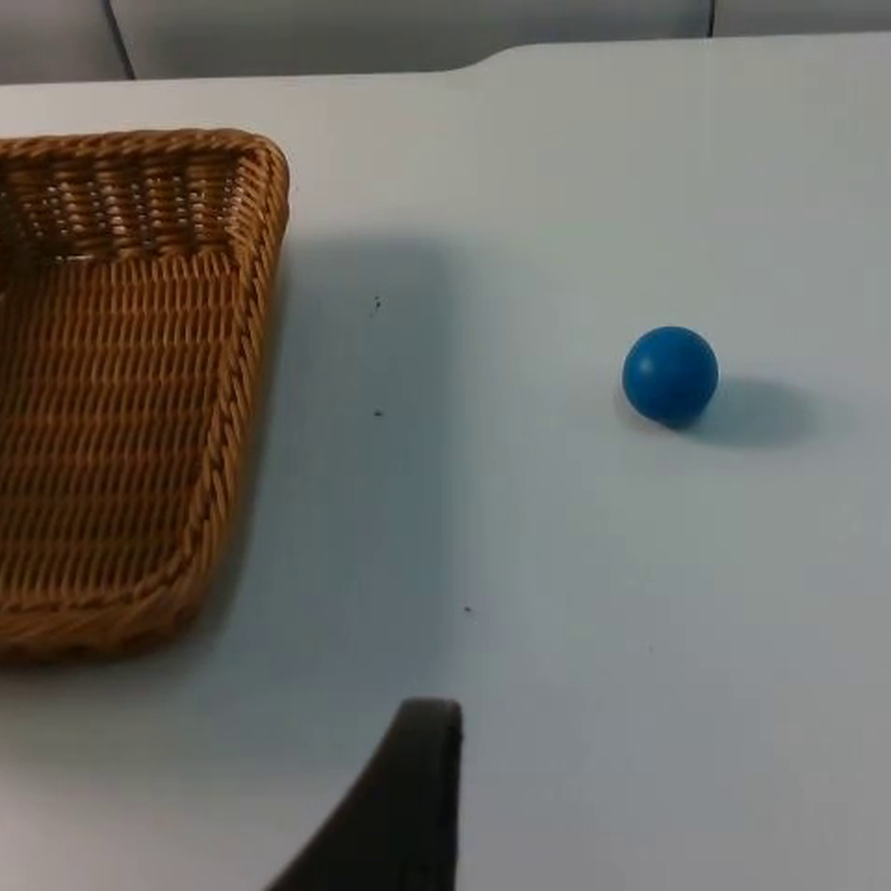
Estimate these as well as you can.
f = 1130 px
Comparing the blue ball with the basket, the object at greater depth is the basket.
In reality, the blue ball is 4.1 centimeters wide.
